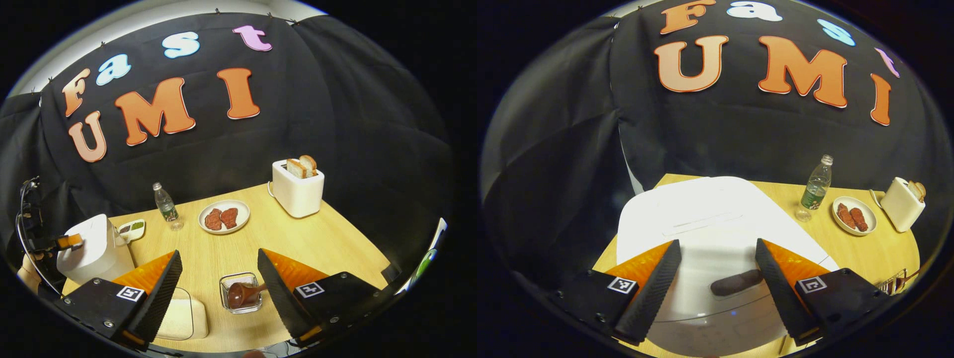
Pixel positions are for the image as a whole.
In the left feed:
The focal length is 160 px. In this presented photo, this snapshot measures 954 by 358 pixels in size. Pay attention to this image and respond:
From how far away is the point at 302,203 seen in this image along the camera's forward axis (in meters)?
0.461

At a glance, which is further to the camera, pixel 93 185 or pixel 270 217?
pixel 93 185

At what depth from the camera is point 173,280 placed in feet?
0.318

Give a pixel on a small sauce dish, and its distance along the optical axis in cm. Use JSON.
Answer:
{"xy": [132, 229], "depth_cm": 55.2}

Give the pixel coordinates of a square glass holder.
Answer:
[226, 281]

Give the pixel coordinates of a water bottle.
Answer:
[165, 204]

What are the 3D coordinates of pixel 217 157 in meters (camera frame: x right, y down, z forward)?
(-0.100, -0.118, 0.749)

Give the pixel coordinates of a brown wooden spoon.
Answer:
[242,293]

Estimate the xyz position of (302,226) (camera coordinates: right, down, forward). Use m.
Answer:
(0.206, 0.166, 0.452)

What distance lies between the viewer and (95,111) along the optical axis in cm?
49.6

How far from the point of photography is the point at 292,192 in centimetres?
46.8

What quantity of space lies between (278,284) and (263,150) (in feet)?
2.440

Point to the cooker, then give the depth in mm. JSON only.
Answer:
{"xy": [96, 251], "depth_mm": 213}

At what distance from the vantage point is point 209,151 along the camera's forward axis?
73.1cm

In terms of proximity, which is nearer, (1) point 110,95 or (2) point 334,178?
(1) point 110,95

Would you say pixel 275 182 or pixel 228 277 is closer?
pixel 228 277

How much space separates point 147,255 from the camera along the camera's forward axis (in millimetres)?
413

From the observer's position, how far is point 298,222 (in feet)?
1.553

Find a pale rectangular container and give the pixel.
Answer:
(184, 318)

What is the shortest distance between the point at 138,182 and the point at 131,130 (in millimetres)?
317

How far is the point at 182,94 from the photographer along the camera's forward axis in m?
0.592

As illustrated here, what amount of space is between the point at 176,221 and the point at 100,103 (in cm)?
79.3

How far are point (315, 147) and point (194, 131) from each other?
0.664 meters
